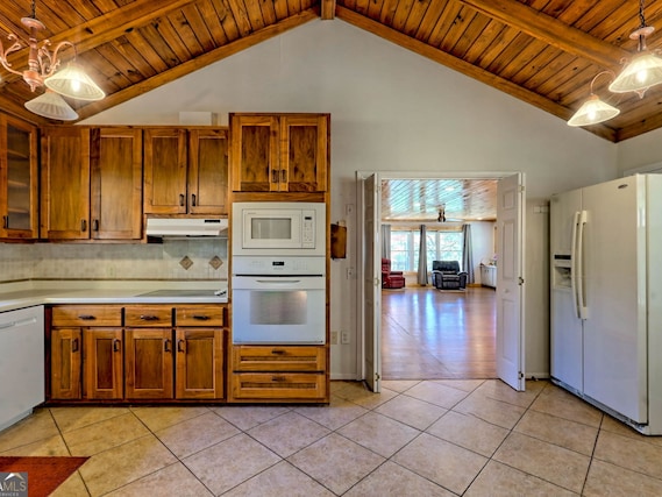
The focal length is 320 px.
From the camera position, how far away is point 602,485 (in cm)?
182

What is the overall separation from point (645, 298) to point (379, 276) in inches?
75.2

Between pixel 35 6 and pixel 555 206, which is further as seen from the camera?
pixel 555 206

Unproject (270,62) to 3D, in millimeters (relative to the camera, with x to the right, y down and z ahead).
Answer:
(-614, -1884, 3219)

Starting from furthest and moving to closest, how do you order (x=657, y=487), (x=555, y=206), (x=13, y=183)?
(x=555, y=206) → (x=13, y=183) → (x=657, y=487)

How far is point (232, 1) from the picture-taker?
2.69 metres

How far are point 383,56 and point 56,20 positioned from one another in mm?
2713

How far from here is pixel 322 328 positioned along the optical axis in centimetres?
264

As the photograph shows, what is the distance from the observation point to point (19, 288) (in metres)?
2.91

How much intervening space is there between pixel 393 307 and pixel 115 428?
6.01 metres

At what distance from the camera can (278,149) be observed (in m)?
2.64

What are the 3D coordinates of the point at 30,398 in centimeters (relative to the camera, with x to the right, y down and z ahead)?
(-226, 113, 236)

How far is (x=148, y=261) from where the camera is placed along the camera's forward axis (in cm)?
313

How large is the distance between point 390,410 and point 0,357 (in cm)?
286

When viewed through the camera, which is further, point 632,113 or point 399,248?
point 399,248

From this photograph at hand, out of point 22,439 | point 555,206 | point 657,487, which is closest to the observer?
point 657,487

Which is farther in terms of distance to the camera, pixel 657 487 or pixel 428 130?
pixel 428 130

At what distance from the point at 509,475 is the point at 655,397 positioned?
135cm

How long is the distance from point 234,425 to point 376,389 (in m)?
1.27

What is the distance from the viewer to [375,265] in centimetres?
296

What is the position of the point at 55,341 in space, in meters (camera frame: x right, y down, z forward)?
(-2.20, 0.74, 2.51)

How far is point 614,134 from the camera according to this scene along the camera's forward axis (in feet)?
10.8

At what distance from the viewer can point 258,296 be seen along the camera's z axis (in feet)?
8.59
